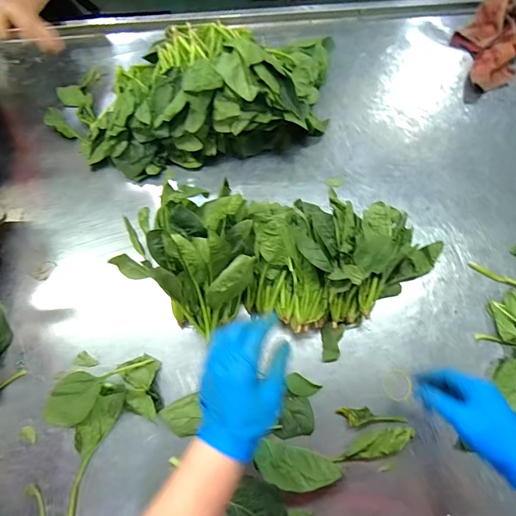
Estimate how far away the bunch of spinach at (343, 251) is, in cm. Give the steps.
Edges: (253, 247), (442, 247)
Physical size ≈ 30.0 cm
Apparent size = 442 - 253 = 189 px
Focal length ≈ 340 px
Distance from the camera = focal length * physical size / apparent size = 340 * 30.0 / 189 = 54.0 cm
